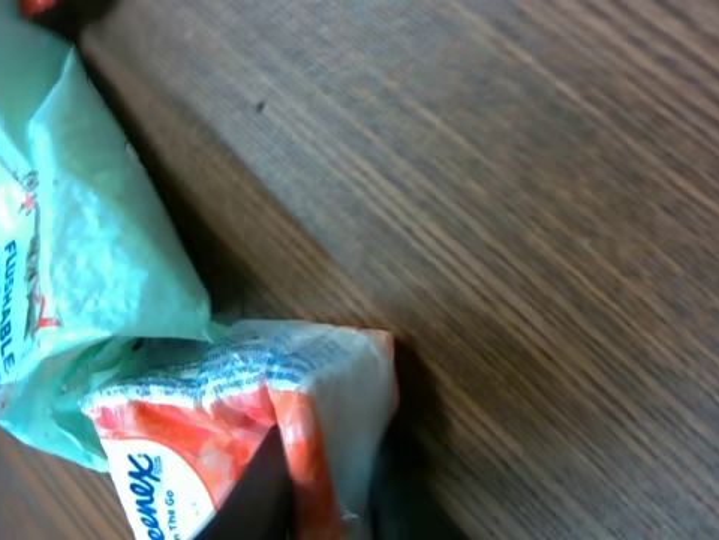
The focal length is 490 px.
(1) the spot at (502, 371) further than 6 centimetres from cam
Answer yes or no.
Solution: yes
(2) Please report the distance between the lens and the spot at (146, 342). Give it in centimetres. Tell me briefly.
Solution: The distance from the camera to the spot at (146, 342) is 9.8 centimetres.
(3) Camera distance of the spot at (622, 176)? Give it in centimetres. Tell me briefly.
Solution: From where the picture was taken, the spot at (622, 176) is about 7.1 centimetres away.
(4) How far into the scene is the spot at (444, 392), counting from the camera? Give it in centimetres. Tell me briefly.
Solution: The spot at (444, 392) is at a depth of 9.2 centimetres.
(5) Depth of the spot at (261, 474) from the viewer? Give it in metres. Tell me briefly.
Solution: Looking through the camera, the spot at (261, 474) is about 0.070 metres away.
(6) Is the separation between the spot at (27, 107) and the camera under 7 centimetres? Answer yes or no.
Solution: no
